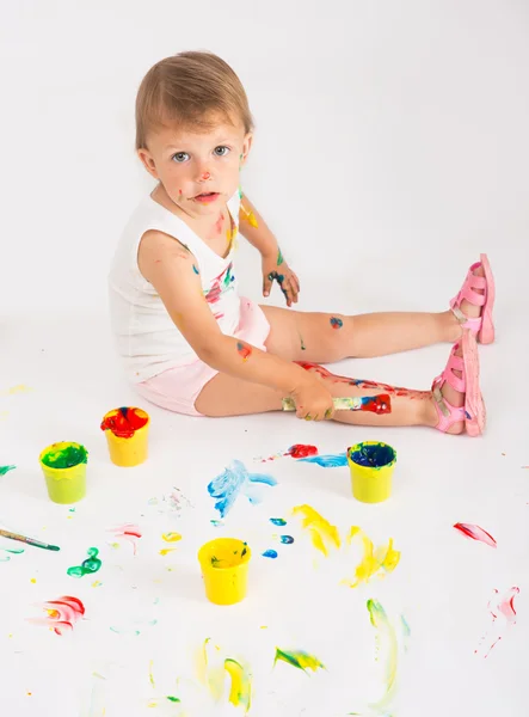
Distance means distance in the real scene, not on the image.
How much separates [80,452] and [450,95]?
1.82m

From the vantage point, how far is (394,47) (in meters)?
3.34

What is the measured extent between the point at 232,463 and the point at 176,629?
52 cm

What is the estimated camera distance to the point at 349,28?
10.9ft

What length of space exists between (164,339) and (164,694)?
98 cm

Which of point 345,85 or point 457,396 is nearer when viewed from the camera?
point 457,396

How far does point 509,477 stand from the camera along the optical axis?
2.19 meters

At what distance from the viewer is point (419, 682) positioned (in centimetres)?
169

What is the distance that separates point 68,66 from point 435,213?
1198mm

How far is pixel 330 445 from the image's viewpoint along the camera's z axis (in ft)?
7.70

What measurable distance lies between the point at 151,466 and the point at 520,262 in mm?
1398

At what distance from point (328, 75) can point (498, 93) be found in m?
0.54

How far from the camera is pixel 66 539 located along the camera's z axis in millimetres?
2039

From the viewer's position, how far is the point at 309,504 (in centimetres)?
213

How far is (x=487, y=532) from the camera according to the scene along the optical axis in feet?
6.65

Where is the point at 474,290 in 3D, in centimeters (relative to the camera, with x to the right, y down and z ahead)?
(52, -17, 271)

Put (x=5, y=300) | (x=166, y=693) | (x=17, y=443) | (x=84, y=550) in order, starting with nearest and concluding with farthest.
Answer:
(x=166, y=693)
(x=84, y=550)
(x=17, y=443)
(x=5, y=300)

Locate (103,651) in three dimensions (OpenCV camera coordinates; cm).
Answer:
(-26, 47, 177)

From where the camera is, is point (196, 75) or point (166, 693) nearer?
point (166, 693)

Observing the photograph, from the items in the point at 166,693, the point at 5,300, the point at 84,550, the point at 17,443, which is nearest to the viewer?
the point at 166,693

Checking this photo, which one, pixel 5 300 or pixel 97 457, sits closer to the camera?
pixel 97 457

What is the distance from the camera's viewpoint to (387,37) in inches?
131

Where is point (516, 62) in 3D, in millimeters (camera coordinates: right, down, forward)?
(790, -927, 3428)
